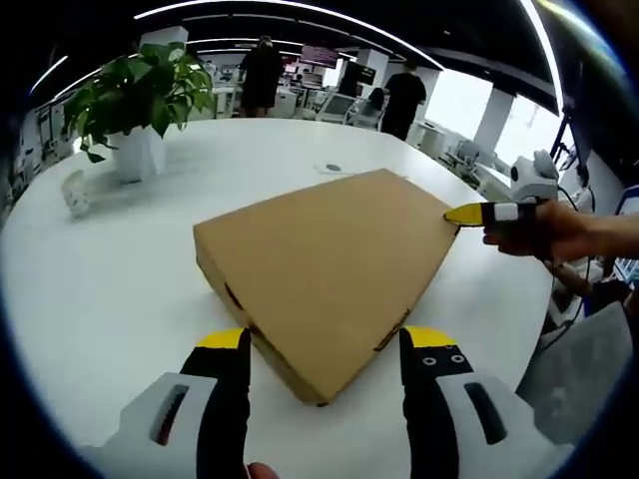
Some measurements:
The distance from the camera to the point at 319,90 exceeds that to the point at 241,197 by 251.1 cm.
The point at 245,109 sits 224.4 cm from the camera.
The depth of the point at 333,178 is 46.7 cm.
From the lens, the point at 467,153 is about 357.8 cm away.
